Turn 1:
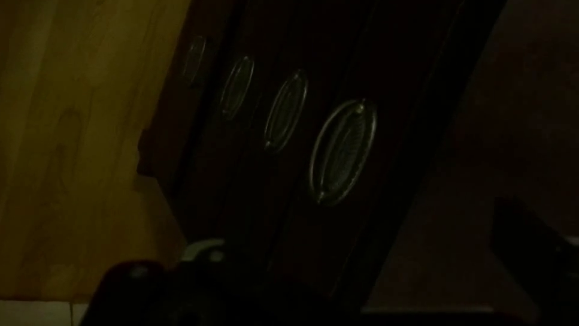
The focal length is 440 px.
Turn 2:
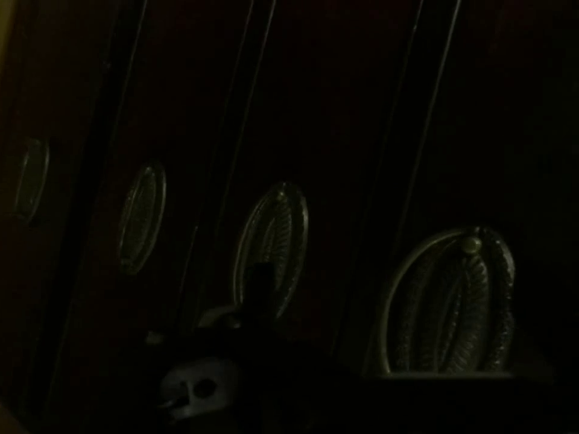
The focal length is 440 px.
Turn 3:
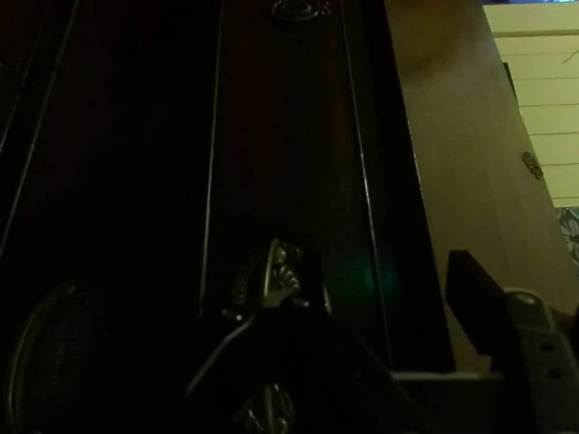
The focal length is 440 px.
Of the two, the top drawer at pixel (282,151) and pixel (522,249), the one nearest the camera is the top drawer at pixel (282,151).
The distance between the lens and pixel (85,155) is 34.1 centimetres.
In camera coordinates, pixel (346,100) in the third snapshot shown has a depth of 34.4 centimetres.
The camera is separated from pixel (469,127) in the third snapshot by 42.1 centimetres.
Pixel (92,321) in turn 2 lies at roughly 43.1 centimetres from the camera.
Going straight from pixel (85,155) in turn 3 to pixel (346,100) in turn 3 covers 20.3 centimetres.
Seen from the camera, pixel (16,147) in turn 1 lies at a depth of 94.9 centimetres.
